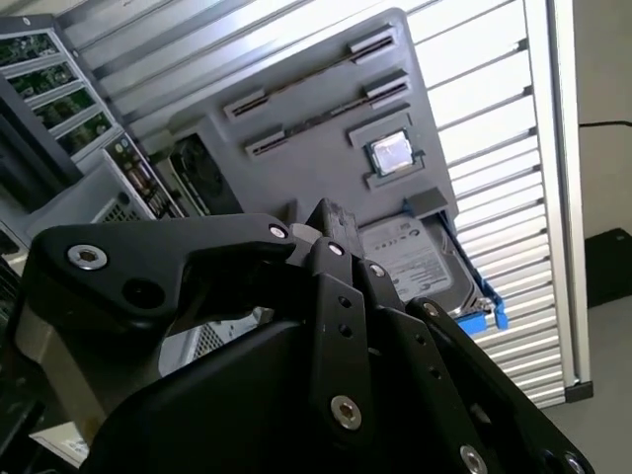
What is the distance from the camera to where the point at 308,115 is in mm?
335

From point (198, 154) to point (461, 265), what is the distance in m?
0.22

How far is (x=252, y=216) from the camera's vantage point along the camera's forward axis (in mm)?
113

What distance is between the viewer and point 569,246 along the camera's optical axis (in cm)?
43.4

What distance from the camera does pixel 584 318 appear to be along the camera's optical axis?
0.49m

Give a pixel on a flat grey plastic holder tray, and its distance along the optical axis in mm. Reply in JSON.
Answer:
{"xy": [326, 178], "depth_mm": 368}

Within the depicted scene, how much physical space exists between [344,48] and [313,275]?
0.863 ft

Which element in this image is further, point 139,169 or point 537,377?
point 537,377

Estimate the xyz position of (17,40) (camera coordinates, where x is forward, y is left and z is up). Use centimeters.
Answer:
(25.2, 19.4, 12.7)

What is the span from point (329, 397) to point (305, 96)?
0.30 m

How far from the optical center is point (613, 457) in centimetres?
71.3

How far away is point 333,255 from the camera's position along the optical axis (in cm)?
11.8

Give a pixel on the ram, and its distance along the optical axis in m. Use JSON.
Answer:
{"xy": [321, 118], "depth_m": 0.335}

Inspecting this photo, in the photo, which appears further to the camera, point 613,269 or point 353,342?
point 613,269

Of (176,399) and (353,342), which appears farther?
(353,342)

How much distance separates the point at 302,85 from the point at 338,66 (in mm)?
32

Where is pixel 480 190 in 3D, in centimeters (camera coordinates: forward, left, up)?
(39.1, -16.6, 4.6)

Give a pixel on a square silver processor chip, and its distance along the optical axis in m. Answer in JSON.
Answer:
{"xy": [392, 154], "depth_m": 0.346}

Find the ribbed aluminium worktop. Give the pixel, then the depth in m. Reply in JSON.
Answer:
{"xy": [494, 110], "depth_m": 0.348}

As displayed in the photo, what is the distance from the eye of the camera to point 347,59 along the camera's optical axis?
0.31 meters

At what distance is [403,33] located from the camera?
30.5 cm
